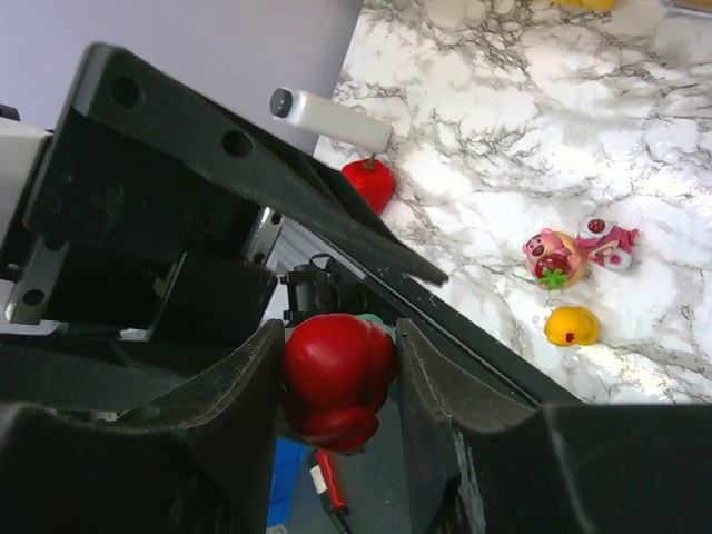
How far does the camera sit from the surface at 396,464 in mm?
606 millimeters
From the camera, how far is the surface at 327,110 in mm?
577 millimeters
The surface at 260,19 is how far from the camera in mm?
682 millimeters
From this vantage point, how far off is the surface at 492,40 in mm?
539 millimeters
